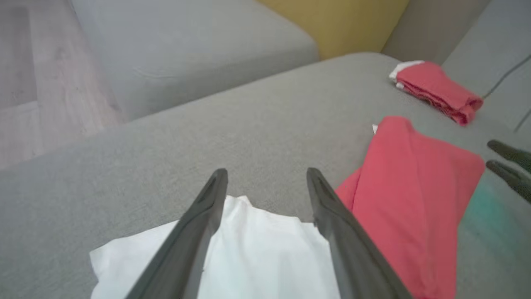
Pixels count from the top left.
Seen from the camera, which is farther off, the yellow backrest at (349, 25) or the garment at (268, 258)? Answer: The yellow backrest is further.
Straight-line distance, the garment at (268, 258) to the yellow backrest at (349, 25) in cm? Answer: About 69.7 cm, straight-line.
Tell me how long the red cloth at (425, 80) is, end to end. (Unit: cm) Answer: around 15.1 cm
